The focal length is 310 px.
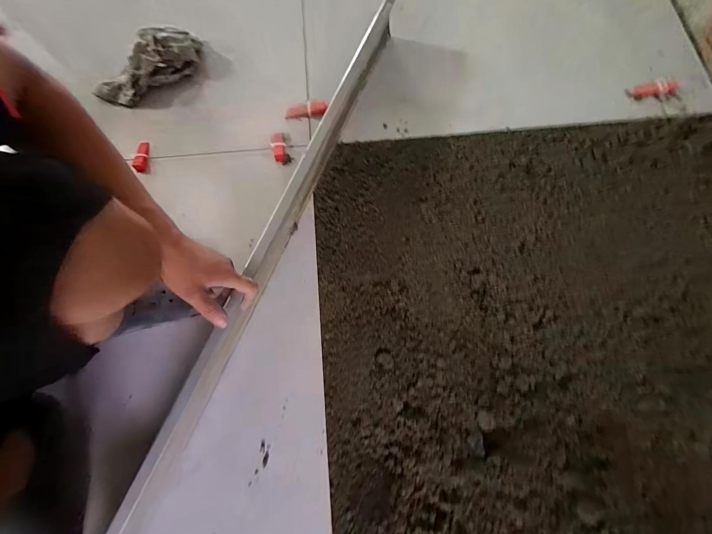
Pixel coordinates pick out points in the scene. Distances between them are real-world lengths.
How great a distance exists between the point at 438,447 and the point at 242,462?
12.02 inches

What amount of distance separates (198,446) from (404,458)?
1.048 feet

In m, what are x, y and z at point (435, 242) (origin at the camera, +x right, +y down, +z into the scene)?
(0.149, -0.046, 0.574)

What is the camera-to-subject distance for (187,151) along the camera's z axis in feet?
2.051

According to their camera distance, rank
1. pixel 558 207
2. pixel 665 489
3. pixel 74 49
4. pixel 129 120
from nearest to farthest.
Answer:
pixel 665 489 → pixel 558 207 → pixel 129 120 → pixel 74 49

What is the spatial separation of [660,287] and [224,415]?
30.31 inches

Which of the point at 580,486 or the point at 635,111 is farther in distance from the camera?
the point at 635,111

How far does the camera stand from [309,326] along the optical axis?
53.3 cm

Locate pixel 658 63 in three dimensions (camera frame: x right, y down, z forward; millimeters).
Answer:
(630, -424, 638)

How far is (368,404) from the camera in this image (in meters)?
0.497

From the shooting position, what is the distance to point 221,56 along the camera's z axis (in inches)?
26.37

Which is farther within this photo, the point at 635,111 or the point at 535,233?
the point at 635,111

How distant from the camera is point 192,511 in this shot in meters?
0.453

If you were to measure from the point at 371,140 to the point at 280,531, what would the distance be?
0.702 meters

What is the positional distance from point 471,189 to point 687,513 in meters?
0.555

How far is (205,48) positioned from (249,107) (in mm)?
191

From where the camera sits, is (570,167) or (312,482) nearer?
(312,482)

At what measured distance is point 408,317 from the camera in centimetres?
53.9

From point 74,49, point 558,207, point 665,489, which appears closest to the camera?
point 665,489

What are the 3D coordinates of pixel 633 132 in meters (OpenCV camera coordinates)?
(0.570, -0.277, 0.629)

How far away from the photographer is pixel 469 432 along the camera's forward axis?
48.5 centimetres

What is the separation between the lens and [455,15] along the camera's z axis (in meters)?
0.888

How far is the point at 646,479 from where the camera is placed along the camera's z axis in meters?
0.429
